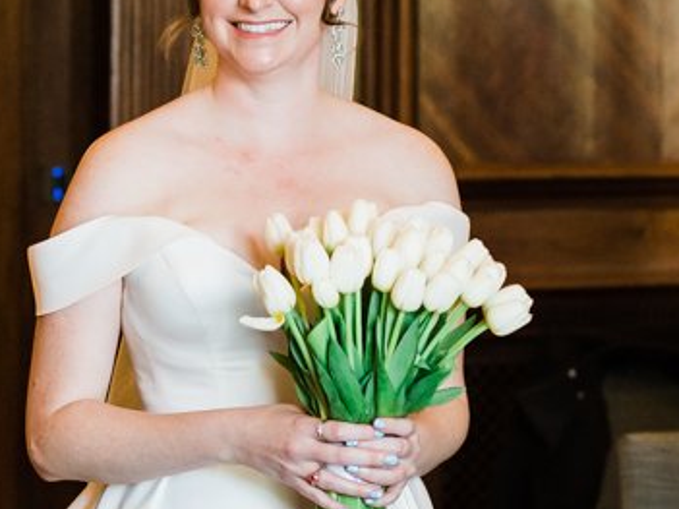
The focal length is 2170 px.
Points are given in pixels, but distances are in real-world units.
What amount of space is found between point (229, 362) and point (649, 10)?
2709 mm

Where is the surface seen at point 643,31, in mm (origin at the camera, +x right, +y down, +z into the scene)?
(719, -529, 5210)

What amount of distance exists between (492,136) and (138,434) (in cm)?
257

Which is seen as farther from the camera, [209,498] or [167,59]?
[167,59]

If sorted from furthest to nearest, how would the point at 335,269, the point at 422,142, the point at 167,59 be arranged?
1. the point at 167,59
2. the point at 422,142
3. the point at 335,269

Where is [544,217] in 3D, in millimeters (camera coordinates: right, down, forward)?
(475, -86, 5099)

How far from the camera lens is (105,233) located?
2715mm

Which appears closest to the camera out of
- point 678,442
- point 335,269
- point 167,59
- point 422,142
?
point 335,269

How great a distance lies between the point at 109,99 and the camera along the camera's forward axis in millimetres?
4754

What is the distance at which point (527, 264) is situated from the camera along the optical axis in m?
5.07

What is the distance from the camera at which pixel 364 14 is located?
16.3ft

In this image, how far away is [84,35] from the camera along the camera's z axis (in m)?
4.99

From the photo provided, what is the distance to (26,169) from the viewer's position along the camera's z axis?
16.4 ft

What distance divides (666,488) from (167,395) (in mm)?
1078

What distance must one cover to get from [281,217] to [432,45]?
254 cm

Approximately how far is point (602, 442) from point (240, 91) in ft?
6.95

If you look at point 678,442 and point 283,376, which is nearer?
point 283,376

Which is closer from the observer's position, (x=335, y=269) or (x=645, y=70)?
(x=335, y=269)

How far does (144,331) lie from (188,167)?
224mm

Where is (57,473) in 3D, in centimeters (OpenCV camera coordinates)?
(-36, 28, 274)

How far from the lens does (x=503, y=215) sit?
5076mm

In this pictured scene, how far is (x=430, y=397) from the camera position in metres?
2.54

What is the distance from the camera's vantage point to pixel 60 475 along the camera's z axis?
2.75m
